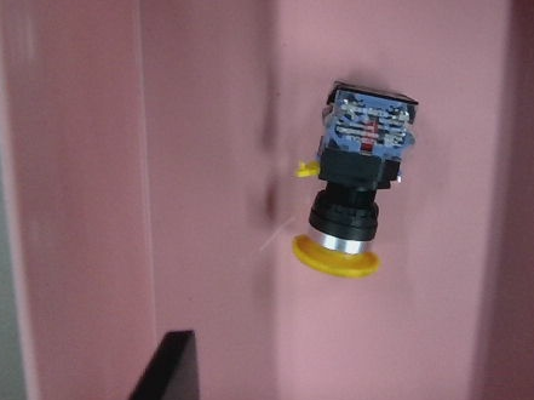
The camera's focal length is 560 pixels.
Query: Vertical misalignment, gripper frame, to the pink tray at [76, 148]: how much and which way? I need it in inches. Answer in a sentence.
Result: To line the gripper up with the pink tray at [76, 148] in its own frame, it must move 2.0 inches up.
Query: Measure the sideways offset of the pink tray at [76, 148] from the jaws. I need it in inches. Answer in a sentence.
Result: I need to move sideways to line up with the pink tray at [76, 148], and the move is 3.7 inches to the left.
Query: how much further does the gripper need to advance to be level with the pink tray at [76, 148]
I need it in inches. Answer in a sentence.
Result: The fingertips would draw level with the pink tray at [76, 148] after a forward move of 1.2 inches.
